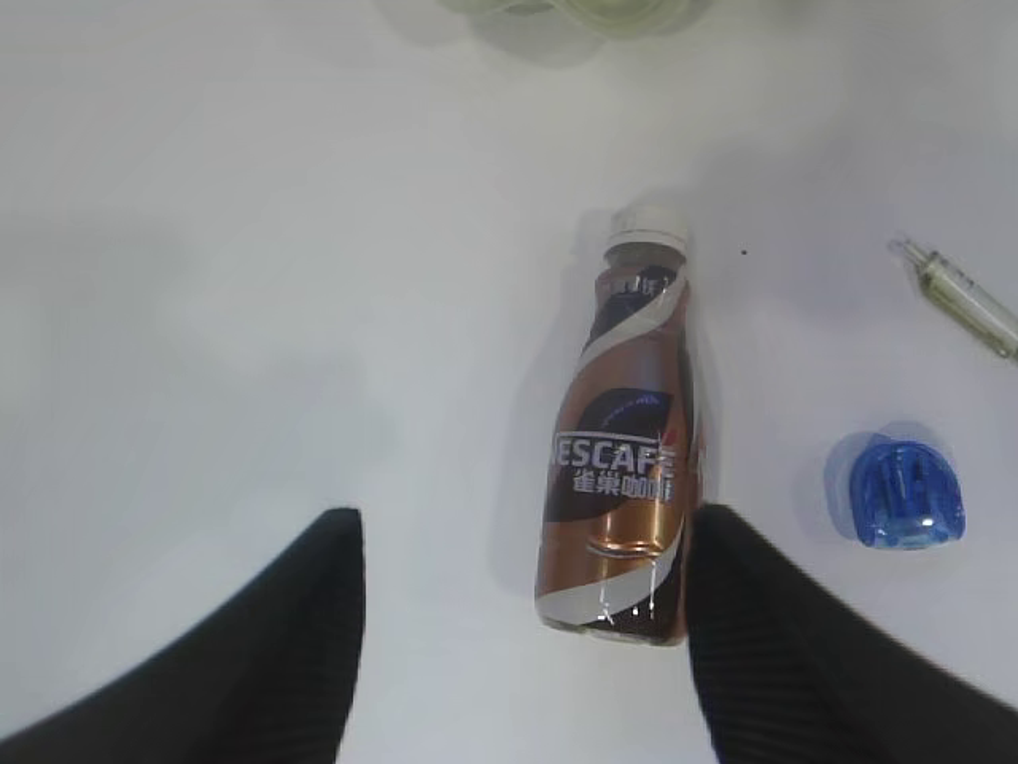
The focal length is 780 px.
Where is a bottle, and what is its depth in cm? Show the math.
Location: (624, 473)
Endpoints: (608, 637), (655, 207)
Size in pixels = sqrt((655 - 608)^2 + (637 - 207)^2) = 433 px
True size ≈ 16.2 cm
Depth = focal length * true size / size in pixels = 780 * 16.2 / 433 = 29.2 cm
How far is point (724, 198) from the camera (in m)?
0.341
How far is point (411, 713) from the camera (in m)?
0.323
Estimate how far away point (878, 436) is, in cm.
31.6
